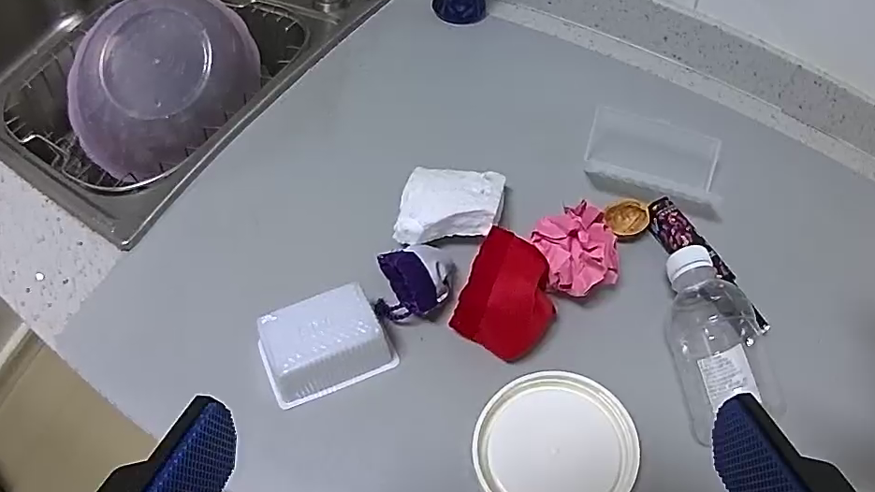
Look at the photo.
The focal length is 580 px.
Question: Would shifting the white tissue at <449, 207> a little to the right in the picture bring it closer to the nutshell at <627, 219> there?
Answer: Yes

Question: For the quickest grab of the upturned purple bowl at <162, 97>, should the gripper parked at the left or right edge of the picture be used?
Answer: Left

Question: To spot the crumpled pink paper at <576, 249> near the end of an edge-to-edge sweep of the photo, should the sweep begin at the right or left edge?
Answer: Left

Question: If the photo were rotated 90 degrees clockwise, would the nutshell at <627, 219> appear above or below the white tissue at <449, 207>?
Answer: Below

